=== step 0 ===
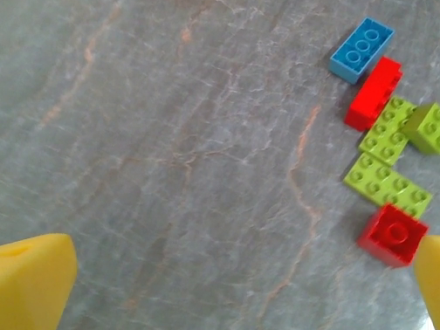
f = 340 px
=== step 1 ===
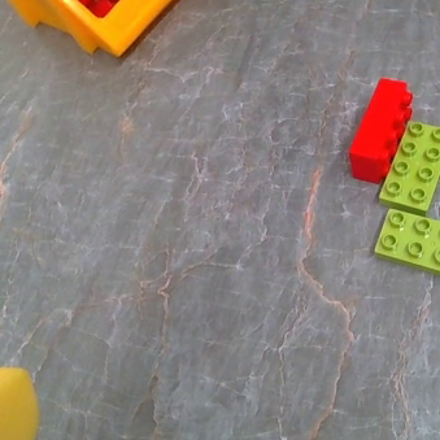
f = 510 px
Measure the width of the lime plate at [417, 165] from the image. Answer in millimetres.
30
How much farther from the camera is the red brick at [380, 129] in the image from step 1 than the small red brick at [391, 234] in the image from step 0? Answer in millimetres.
85
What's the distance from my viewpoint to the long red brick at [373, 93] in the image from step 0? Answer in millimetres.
297
